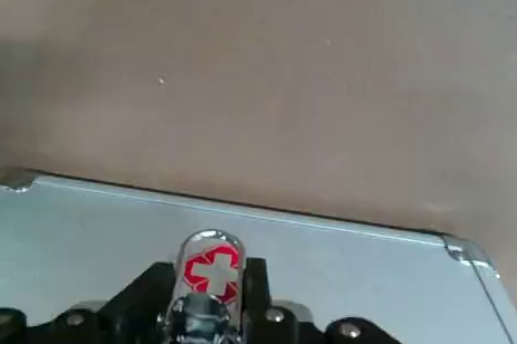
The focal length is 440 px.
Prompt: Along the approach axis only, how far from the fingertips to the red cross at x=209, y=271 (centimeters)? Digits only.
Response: 1.4

